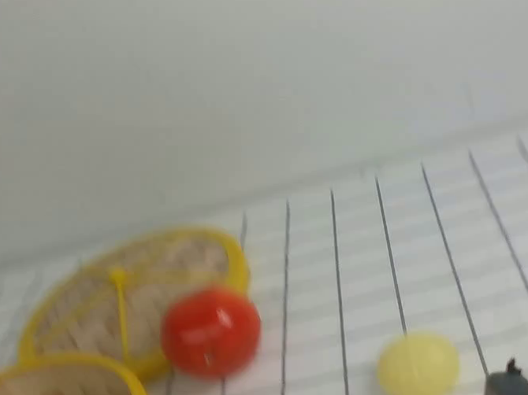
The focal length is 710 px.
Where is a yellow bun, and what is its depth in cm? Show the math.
Position in the image: (418, 367)
Opposite edges: (376, 369), (459, 369)
Span in pixels = 459 - 376 = 83 px
Real span ≈ 5.4 cm
Distance from the camera = focal length × real span / span in pixels = 710 × 5.4 / 83 = 46.2 cm
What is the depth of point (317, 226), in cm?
69.4
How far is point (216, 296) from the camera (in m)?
0.533
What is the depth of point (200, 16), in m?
0.644
